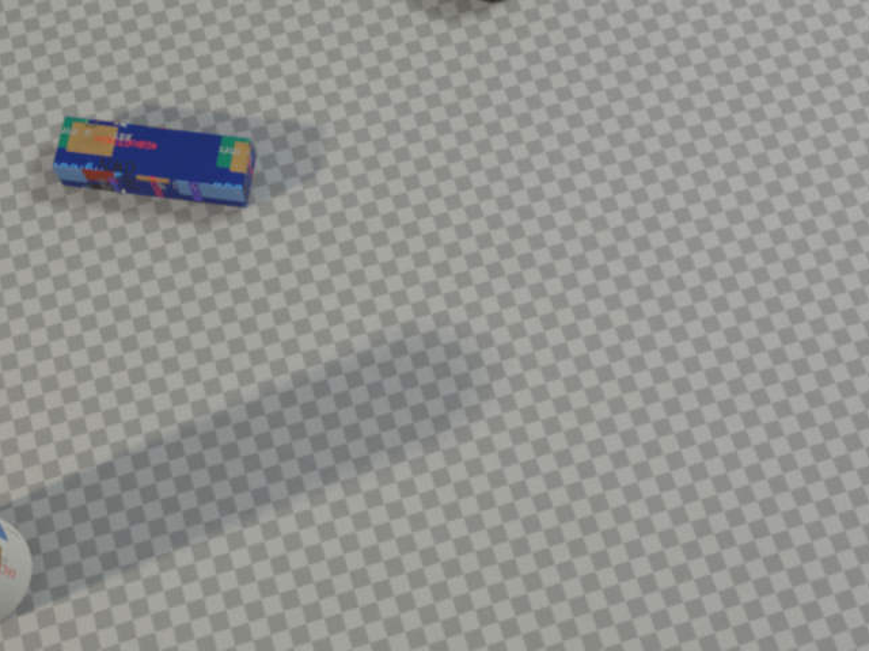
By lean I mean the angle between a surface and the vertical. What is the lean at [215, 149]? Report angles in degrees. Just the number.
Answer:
90
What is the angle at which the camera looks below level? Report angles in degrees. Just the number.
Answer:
71
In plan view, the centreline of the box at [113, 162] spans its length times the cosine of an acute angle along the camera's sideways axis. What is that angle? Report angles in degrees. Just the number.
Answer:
7
